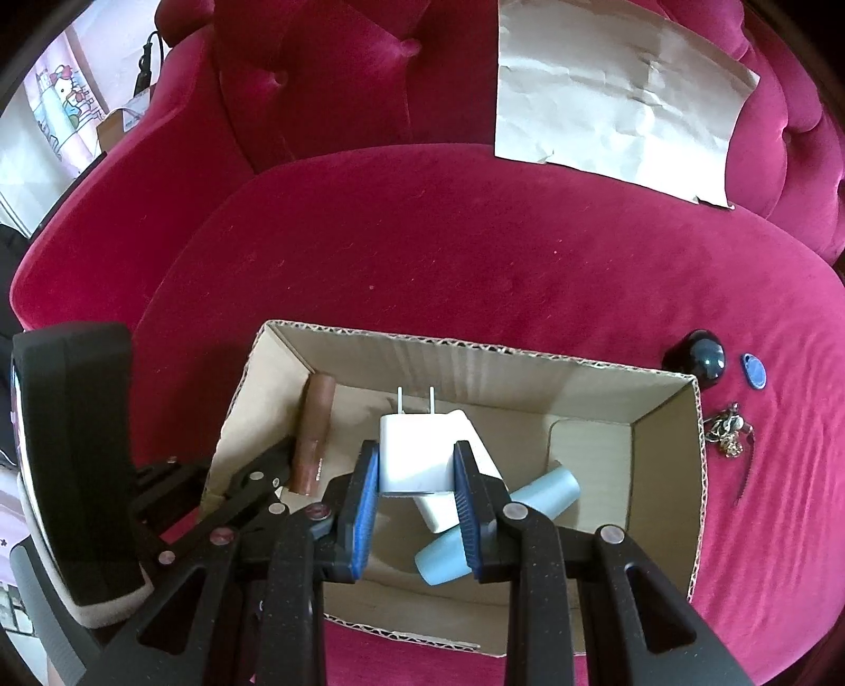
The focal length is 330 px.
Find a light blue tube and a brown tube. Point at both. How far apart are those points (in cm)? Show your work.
Light blue tube: pixel (544, 494), depth ≈ 13.9 cm
Brown tube: pixel (315, 428), depth ≈ 17.8 cm
Gap in the image plane ≈ 12.3 cm
Depth gap = 17.8 - 13.9 = 3.9 cm
Total distance = √(gap in the image plane² + depth gap²) = √(12.3² + 3.9²) = 12.9 cm
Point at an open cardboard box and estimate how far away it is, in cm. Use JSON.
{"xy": [667, 459], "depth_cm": 11.8}
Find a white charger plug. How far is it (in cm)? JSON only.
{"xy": [410, 454], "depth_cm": 11.5}
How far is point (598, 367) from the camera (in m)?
0.122
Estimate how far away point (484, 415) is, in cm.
18.1
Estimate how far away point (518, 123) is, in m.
0.265
